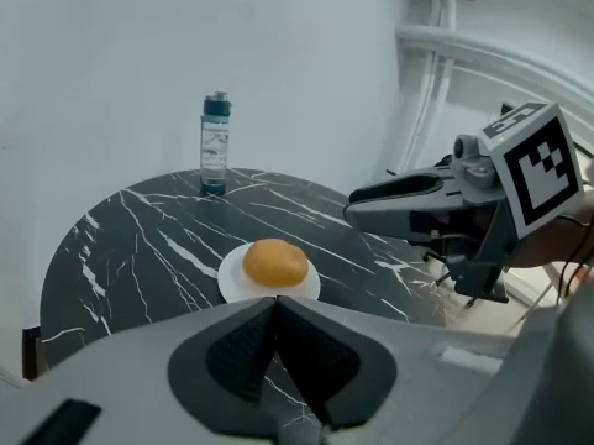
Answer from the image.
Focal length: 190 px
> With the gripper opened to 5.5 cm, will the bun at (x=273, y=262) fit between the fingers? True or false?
false
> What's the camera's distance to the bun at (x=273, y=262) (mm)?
Around 236 mm.
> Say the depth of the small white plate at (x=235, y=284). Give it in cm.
Maybe 24.5 cm.
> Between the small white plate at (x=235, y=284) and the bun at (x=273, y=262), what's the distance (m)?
0.066 m or so.
